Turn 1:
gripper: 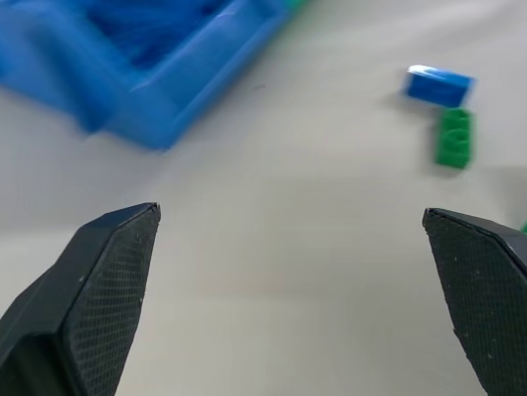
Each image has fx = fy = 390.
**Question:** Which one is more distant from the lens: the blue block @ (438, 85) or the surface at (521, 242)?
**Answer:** blue block @ (438, 85)

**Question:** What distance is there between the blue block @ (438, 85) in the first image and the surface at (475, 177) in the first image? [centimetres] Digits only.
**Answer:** 5.9

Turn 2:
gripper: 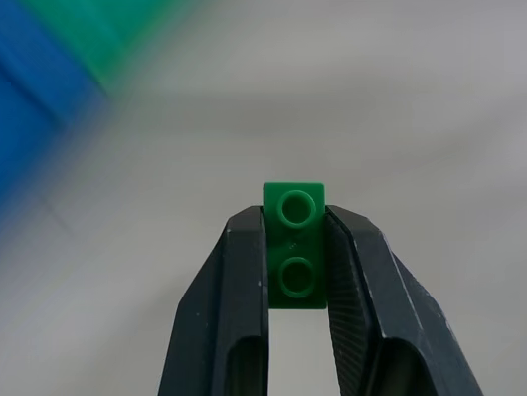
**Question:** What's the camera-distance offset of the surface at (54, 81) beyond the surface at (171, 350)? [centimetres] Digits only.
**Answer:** 6.7

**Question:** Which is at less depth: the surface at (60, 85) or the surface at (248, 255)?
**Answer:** surface at (248, 255)

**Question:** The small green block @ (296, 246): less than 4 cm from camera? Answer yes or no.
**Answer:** No.

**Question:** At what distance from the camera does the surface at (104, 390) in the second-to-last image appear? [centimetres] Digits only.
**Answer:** 6.8

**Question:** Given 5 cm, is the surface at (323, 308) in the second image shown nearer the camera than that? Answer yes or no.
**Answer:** No.

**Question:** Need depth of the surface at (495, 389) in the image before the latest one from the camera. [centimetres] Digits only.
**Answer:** 7.1

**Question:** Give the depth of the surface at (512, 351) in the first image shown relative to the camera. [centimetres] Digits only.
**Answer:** 6.7

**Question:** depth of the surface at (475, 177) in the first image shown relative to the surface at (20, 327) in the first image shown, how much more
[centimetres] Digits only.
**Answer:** 12.4

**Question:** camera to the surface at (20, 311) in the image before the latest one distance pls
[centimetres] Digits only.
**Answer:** 5.9

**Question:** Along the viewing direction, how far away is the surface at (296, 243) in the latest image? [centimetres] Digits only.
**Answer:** 9.0

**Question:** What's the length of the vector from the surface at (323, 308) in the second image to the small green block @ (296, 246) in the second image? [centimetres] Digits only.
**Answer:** 1.5

